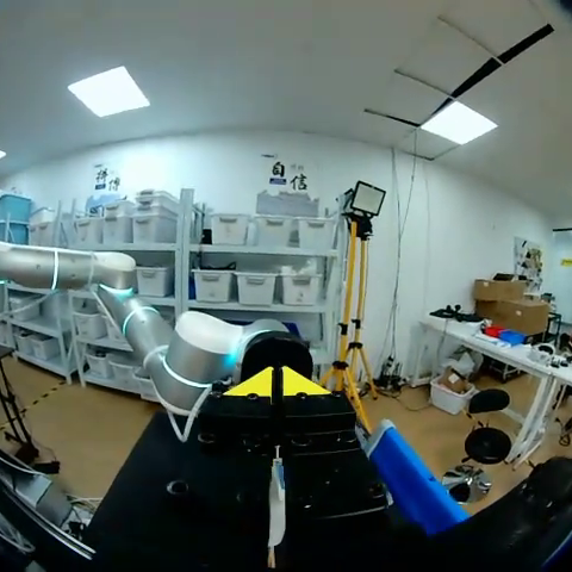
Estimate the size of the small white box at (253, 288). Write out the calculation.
True size ≈ 24.0 cm
Edges: (238, 288), (273, 288)
Apparent size = 273 − 238 = 35 px
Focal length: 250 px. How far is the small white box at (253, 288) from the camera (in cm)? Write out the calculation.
Distance from the camera = focal length × true size / apparent size = 250 × 24.0 / 35 = 171.4 cm
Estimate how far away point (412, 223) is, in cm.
245.2
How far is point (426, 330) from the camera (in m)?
2.286
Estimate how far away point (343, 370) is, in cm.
171.6
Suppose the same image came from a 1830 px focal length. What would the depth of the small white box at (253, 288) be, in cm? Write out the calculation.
Distance from the camera = focal length × true size / apparent size = 1830 × 24.0 / 35 = 1254.9 cm
